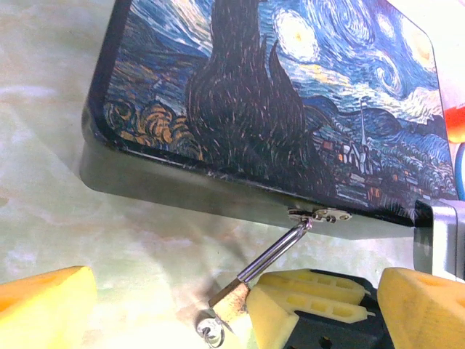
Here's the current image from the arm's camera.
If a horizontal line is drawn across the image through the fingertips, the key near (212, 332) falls below it.
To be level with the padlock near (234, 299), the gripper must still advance 2 inches.
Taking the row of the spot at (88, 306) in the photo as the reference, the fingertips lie above it.
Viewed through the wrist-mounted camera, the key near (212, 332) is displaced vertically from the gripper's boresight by 4 inches down.
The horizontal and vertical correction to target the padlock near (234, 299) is 0 inches left and 3 inches down.
